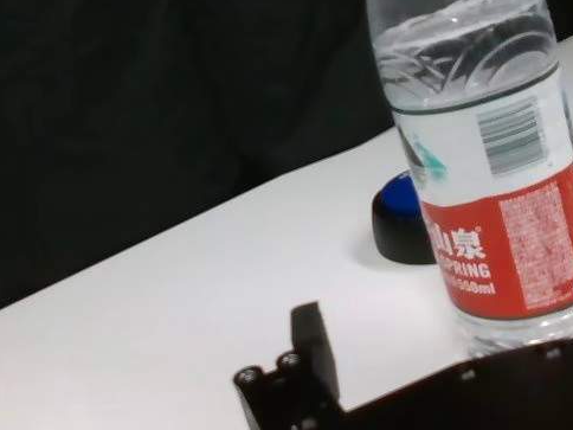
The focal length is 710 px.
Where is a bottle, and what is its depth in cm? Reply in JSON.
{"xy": [459, 15], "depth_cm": 24.3}
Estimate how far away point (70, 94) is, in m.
0.55
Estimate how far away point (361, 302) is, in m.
0.40
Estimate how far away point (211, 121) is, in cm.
62.9
